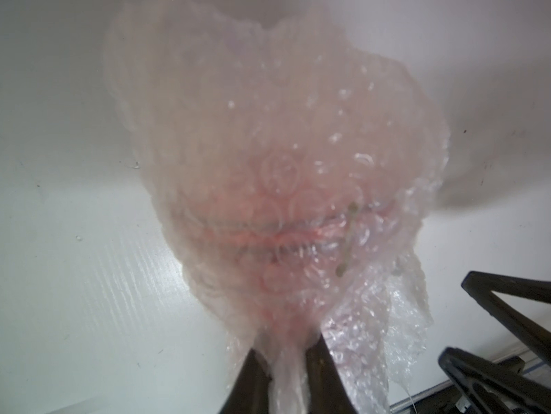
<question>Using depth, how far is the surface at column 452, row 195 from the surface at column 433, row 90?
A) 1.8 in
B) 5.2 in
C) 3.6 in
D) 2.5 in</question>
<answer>C</answer>
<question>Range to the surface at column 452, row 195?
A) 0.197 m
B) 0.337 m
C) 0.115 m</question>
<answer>A</answer>
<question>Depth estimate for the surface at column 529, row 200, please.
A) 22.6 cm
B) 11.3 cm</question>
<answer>A</answer>
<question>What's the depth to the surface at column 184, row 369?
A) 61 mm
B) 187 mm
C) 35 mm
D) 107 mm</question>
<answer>B</answer>
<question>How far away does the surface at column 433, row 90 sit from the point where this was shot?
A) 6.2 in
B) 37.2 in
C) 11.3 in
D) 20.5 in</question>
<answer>A</answer>
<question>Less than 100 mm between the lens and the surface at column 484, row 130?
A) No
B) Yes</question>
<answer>A</answer>
